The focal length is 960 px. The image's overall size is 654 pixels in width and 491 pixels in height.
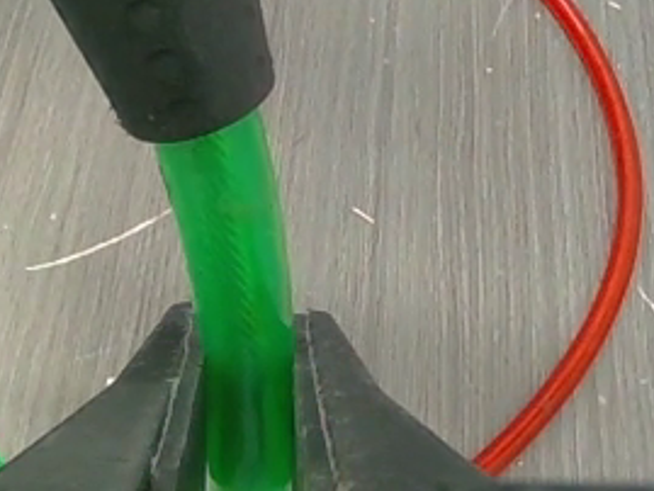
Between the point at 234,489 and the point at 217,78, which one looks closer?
the point at 217,78

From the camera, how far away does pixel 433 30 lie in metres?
0.559

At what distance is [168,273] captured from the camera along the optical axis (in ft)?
1.513

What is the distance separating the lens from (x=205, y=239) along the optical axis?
0.109 m

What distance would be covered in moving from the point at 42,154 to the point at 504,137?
24.8 centimetres

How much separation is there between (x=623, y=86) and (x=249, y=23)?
0.504 metres

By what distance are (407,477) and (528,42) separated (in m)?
0.514

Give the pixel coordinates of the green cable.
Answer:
(229,229)

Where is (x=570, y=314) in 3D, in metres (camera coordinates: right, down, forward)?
(0.120, 0.034, 0.486)

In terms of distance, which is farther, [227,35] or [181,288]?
[181,288]

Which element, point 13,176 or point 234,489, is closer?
point 234,489

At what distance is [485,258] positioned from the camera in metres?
0.493

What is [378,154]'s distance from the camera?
0.513 metres

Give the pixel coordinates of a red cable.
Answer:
(623, 134)

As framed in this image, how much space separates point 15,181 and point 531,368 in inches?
10.64

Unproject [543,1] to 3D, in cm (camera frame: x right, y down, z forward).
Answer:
(13.0, -14.8, 58.1)

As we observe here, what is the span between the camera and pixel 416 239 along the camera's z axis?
49.2cm

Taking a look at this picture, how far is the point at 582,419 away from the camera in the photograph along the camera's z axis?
0.461 m

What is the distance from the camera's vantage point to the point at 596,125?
54.4 centimetres
